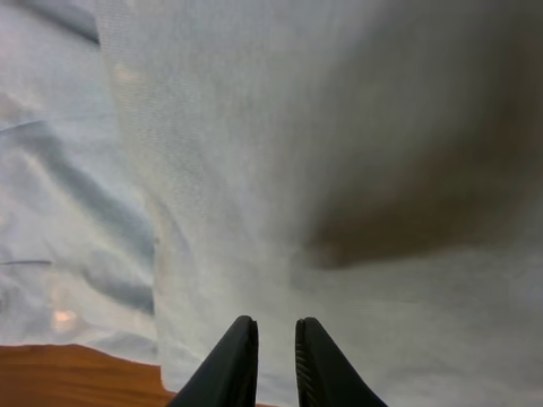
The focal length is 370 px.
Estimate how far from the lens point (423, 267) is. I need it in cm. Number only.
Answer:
12.5
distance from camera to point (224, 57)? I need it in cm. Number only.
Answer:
11.3
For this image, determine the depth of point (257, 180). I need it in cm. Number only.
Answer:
12.6
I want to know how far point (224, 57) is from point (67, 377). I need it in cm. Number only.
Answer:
29.2
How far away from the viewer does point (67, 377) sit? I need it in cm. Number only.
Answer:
28.8
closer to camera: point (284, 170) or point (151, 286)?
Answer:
point (284, 170)
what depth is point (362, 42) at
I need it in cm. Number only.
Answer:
10.1
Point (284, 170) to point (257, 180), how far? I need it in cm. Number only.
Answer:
1.1
